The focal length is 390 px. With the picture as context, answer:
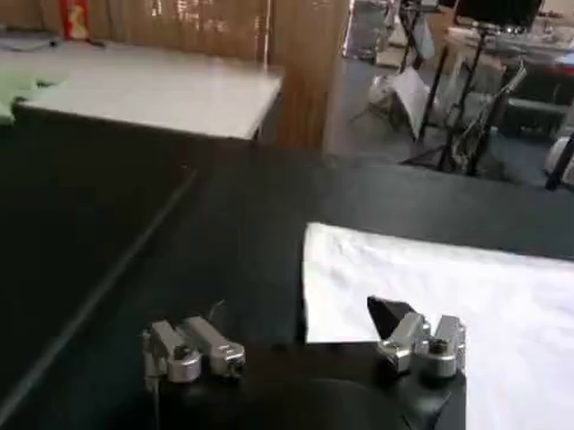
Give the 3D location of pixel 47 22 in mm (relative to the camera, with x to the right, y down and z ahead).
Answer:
(-736, -590, 1162)

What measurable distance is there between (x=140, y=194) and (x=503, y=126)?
403.0cm

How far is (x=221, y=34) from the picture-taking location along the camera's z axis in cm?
107.9

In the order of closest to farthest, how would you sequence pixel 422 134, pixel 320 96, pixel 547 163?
pixel 320 96 → pixel 547 163 → pixel 422 134

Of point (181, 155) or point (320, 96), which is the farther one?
point (320, 96)

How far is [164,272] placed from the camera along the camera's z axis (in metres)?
0.307

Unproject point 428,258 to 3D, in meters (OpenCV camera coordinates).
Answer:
(0.133, 0.041, 0.365)

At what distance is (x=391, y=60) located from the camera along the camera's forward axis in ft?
17.534

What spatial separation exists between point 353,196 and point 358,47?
6023 mm

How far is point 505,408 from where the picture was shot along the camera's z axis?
0.240 metres

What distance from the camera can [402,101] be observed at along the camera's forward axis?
9.903ft

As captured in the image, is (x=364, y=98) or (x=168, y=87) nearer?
(x=168, y=87)

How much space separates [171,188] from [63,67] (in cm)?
57.9

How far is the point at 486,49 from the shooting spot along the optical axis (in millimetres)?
2227

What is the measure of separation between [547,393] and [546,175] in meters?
3.001

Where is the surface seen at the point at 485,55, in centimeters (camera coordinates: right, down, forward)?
(110.5, -88.7, 215.3)

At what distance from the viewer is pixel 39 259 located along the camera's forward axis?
30.1 cm

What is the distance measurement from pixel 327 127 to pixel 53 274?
0.805 metres

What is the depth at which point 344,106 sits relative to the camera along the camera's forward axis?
3.751 meters

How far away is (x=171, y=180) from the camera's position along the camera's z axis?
1.427 ft

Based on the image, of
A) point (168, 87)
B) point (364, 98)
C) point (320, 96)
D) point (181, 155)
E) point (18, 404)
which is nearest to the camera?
point (18, 404)

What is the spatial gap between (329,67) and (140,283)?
2.539ft

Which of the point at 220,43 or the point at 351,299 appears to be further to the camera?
the point at 220,43
